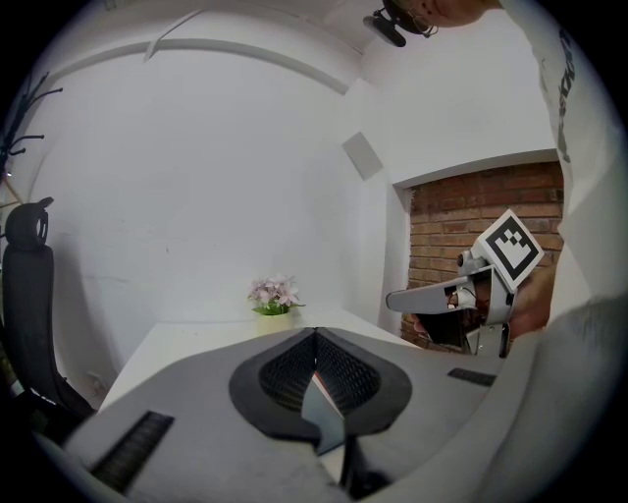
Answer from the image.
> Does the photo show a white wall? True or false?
true
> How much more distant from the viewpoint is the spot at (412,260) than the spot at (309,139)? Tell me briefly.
Close to 4.0 inches.
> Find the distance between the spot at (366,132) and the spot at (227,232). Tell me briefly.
Somewhere around 31.1 inches.
